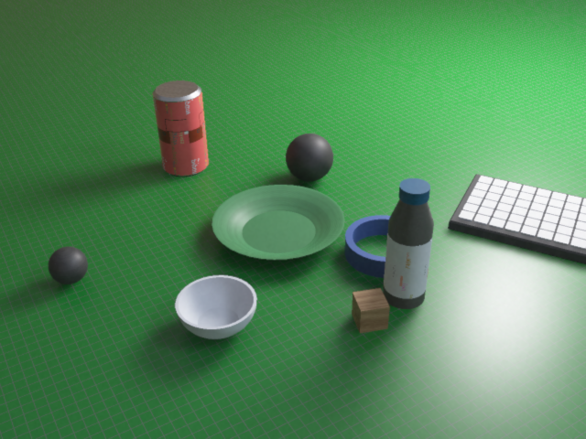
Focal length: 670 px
**What distance separates the bowl at pixel <216, 306> from the camera? (Unit: inches) Number only.**
28

**What distance separates the spot at pixel <494, 184> from the camera? (Unit: inches) Number only.**
35

**What distance separates the plate at pixel <278, 221> from the camera? (Unit: inches) Number only.**
34

**What distance separates the ball at pixel <68, 265> from the camera? (Unit: inches) Number only.**
29

**What distance separates the cube at pixel <370, 310> from the camera? (Unit: inches) Number only.**
27

**What distance separates the spot at pixel <414, 95> from the camera? (Unit: inches) Number only.**
47

**depth of the spot at pixel <80, 222>
(Unit: inches) Number only.**
34

**At what distance from the camera does the spot at pixel <400, 163> appear? (Unit: inches) Number only.**
39

